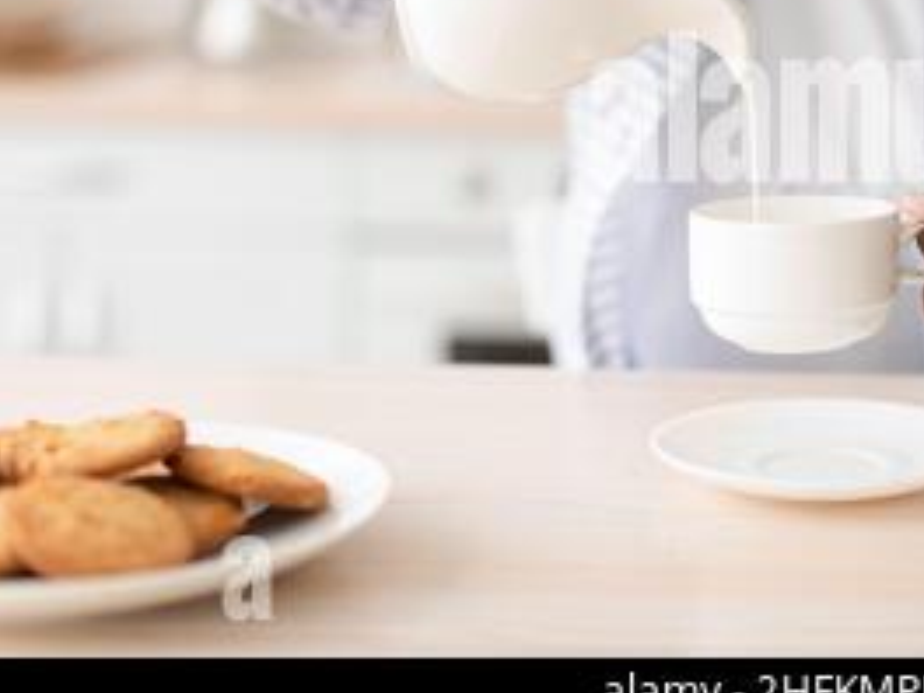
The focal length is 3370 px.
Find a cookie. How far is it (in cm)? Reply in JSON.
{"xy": [92, 526], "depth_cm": 133.9}
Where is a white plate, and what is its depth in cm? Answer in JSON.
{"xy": [820, 449], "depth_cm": 160.5}
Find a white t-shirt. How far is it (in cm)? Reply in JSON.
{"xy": [845, 12], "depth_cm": 207.4}
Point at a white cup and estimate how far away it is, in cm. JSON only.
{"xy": [796, 271], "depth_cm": 147.6}
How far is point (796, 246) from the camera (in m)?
1.473
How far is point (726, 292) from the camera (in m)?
1.486
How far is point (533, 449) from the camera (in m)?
1.613
